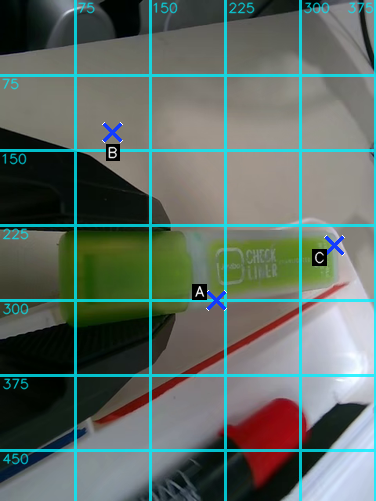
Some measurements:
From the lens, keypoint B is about 141 mm away.
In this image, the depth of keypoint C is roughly 124 mm.
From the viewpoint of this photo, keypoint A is 96 mm away.
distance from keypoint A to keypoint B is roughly 93 mm
